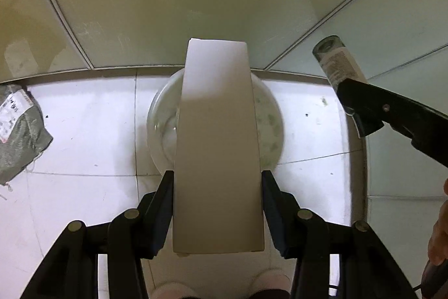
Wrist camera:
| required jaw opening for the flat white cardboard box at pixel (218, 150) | 4.8cm |
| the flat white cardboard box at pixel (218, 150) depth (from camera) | 11.4cm |
